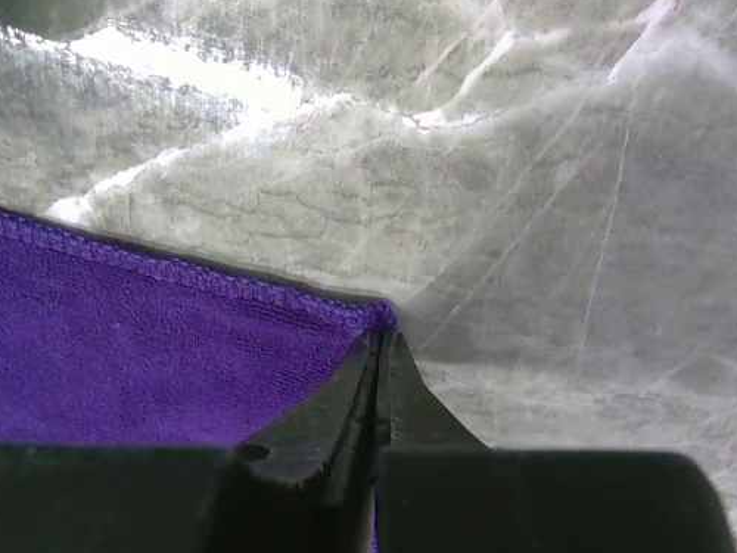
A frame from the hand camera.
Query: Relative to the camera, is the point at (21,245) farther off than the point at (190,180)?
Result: Yes.
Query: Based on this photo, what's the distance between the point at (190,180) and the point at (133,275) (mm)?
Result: It's about 36 millimetres.
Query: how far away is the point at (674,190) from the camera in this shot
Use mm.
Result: The depth is 113 millimetres.
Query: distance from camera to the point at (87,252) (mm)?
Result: 152 millimetres.
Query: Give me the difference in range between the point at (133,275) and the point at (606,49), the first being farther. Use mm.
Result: Just about 53 millimetres.
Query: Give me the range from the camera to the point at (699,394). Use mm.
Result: The depth is 142 millimetres.
